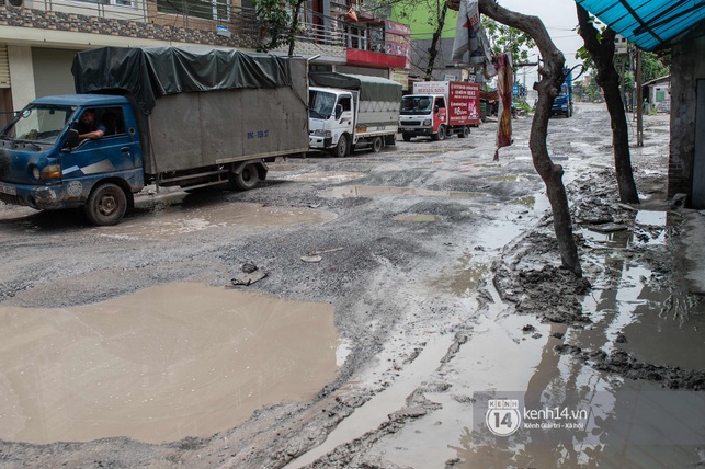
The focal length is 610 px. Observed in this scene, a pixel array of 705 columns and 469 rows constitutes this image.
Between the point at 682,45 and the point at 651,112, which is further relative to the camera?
the point at 651,112

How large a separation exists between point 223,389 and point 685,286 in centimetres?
479

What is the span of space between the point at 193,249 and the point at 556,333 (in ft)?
15.0

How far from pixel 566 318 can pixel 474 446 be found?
2407mm

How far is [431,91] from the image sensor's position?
2774 cm

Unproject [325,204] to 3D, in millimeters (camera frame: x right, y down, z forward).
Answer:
(-489, -545, 10951)

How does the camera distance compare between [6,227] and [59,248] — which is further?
[6,227]

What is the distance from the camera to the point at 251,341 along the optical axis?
512 centimetres

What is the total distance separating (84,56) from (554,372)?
9320mm

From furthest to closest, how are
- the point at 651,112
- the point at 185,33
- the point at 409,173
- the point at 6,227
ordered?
the point at 651,112 → the point at 185,33 → the point at 409,173 → the point at 6,227

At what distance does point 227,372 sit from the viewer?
15.0ft

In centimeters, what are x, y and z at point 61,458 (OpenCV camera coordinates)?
(-161, 124, 346)

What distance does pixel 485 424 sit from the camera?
3.81 m

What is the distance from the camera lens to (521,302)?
6.01m

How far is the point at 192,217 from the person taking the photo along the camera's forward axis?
10100 mm

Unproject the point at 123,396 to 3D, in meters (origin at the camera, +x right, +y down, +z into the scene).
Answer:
(-1.54, 1.09, 4.17)

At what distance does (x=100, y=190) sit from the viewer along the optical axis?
9.40m

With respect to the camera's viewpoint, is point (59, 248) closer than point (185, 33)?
Yes

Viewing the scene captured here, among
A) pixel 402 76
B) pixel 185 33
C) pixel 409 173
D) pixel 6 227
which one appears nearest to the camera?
pixel 6 227

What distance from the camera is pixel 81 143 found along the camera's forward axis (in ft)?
30.0

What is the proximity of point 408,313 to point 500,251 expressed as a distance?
8.60 feet

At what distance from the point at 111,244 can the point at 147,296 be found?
238cm

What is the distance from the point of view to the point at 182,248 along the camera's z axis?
7836mm
